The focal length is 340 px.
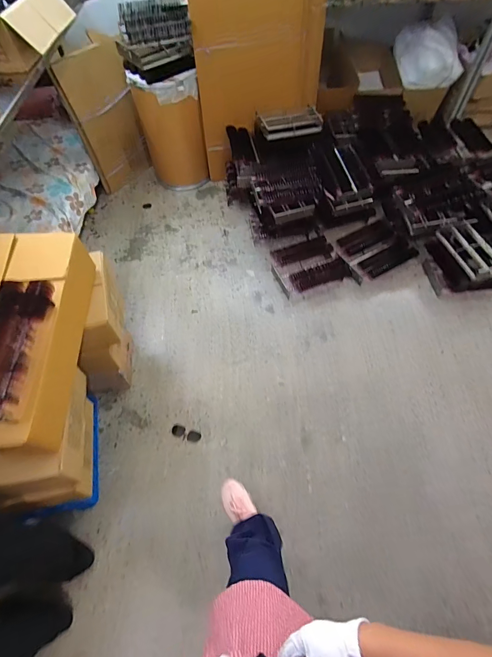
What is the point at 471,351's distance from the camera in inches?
58.97

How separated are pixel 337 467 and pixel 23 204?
75.58 inches

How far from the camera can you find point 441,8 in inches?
78.67

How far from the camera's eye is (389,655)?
1.260ft

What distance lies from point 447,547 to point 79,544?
3.966 feet

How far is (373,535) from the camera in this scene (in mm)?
1164

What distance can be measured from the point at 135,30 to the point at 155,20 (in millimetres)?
101

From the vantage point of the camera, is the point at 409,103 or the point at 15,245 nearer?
the point at 15,245

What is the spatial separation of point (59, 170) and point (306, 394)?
180.0 cm

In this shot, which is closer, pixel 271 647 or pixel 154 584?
pixel 271 647

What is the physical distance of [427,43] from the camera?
2109 mm

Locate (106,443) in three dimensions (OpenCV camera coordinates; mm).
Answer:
(-539, 445, 1315)

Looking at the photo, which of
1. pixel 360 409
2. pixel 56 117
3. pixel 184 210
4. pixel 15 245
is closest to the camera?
pixel 15 245

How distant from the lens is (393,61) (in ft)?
7.310

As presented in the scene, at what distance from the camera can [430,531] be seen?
1173 millimetres

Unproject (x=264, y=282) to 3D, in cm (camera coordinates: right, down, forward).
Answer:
(9.2, -22.9, 171.2)

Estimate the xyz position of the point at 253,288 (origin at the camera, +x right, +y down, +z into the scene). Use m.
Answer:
(0.037, -0.198, 1.695)

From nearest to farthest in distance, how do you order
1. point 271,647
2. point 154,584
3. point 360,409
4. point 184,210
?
point 271,647
point 154,584
point 360,409
point 184,210

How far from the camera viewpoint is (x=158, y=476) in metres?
1.258

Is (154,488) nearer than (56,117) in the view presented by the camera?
Yes

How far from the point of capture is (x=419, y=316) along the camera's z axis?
1.575 m

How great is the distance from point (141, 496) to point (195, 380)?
46.7cm

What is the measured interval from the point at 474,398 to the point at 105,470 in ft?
4.828
